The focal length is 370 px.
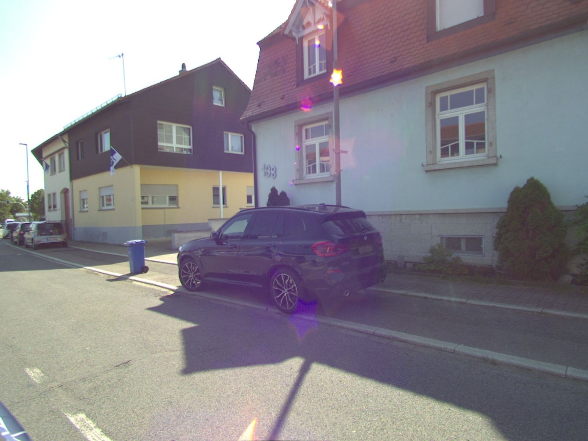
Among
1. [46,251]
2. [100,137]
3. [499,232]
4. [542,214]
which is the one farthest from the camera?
[100,137]

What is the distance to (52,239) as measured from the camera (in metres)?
19.5

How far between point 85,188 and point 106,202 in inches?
110

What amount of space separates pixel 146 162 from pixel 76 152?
28.0 feet

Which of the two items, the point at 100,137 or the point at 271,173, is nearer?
the point at 271,173

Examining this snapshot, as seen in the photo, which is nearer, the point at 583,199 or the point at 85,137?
the point at 583,199

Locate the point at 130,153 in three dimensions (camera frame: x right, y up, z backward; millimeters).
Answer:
(-8474, 3357, -18638)

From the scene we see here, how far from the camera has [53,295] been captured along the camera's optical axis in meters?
7.84

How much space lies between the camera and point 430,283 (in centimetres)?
728

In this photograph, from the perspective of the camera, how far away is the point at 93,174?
22018mm

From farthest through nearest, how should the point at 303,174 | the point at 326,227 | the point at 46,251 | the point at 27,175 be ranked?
1. the point at 27,175
2. the point at 46,251
3. the point at 303,174
4. the point at 326,227

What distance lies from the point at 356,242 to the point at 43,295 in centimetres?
678

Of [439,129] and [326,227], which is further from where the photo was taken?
[439,129]

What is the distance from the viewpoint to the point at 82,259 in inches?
578

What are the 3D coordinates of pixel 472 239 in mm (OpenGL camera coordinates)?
(3906, -396, -8213)

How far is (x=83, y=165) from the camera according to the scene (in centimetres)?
2302

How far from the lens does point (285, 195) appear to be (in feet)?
37.1

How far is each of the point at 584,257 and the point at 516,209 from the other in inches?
57.9

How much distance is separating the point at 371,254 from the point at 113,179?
18614mm

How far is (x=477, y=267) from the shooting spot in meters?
8.01

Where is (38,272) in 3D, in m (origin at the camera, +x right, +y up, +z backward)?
(-8.17, -1.61, -11.43)

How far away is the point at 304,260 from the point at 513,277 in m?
4.39

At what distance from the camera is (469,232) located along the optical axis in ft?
26.8
